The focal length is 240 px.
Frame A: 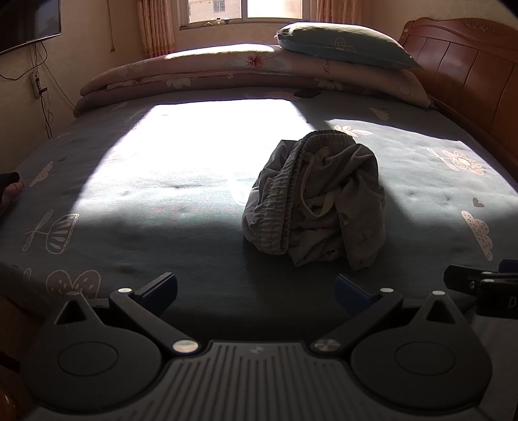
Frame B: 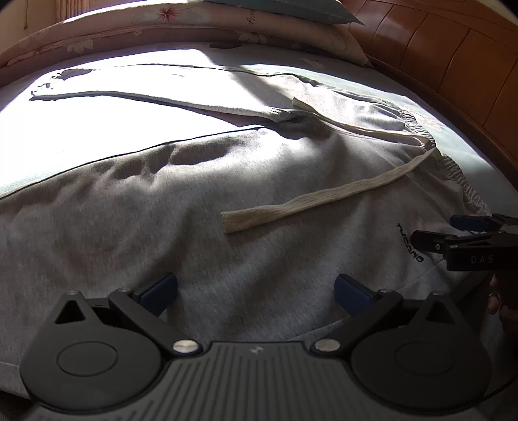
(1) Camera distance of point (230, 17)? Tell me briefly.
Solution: I'd say 0.679 m.
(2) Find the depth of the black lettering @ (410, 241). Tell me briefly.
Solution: It's roughly 0.197 m from the lens.
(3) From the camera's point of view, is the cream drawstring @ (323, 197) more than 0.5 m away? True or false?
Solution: False.
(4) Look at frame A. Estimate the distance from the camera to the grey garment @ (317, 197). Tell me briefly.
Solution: It's about 0.311 m away.
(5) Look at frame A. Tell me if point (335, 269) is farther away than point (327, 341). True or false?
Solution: True.
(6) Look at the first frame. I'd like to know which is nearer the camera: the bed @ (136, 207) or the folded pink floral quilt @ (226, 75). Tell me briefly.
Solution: It looks like the bed is nearer.
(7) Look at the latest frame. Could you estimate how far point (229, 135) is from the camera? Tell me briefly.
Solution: Around 0.242 m.
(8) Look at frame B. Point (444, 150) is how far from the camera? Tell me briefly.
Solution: It's 0.386 m away.
